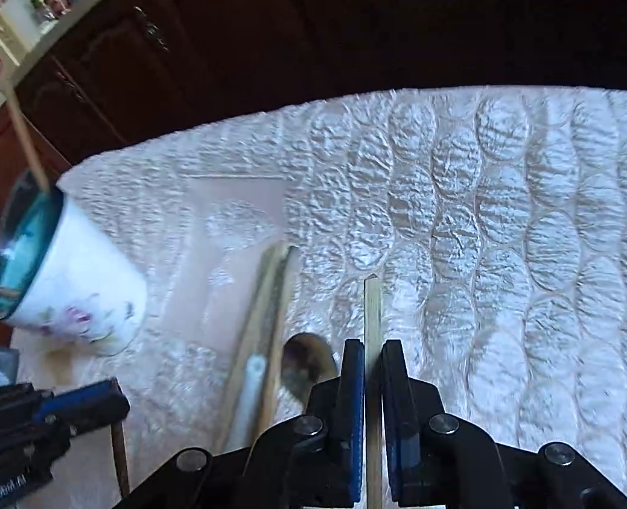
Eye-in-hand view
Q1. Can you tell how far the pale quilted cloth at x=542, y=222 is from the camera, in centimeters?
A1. 18 centimeters.

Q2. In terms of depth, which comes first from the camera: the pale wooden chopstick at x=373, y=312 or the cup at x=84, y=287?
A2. The pale wooden chopstick.

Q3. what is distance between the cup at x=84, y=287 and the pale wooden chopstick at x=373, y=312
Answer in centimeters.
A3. 23 centimeters.

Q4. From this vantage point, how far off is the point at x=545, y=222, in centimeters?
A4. 18 centimeters.

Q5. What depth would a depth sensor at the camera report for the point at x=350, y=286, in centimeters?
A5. 23 centimeters.

